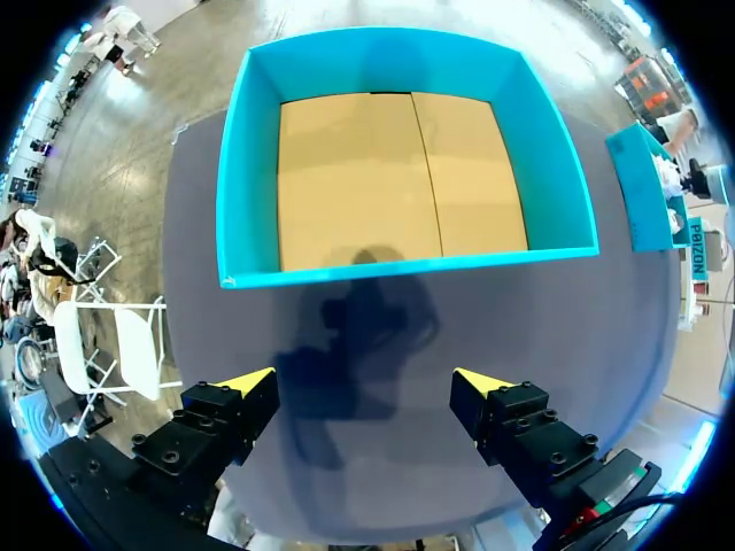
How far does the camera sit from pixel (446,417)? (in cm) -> 31.3 cm
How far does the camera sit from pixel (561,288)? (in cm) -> 31.1 cm
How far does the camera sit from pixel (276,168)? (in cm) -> 29.9 cm
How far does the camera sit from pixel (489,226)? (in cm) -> 30.8 cm
